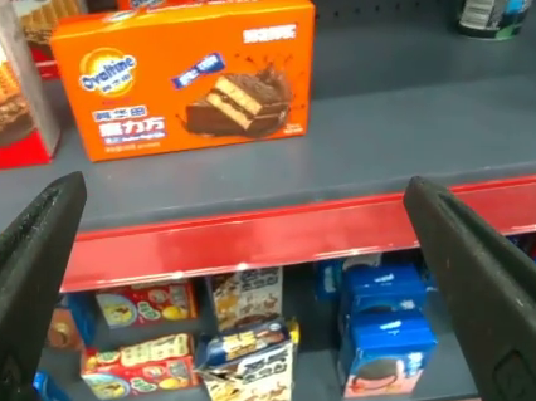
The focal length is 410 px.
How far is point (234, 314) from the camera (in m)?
0.61
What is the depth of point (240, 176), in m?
0.30
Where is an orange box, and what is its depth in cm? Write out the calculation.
Position in the image: (185, 74)
Opposite edges: (67, 91), (310, 61)
Size in pixels = sqrt((310 - 67)^2 + (91 - 61)^2) = 245 px
Real size: about 17.0 cm
Depth = focal length * real size / size in pixels = 410 * 17.0 / 245 = 28.4 cm
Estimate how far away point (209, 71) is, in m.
0.28
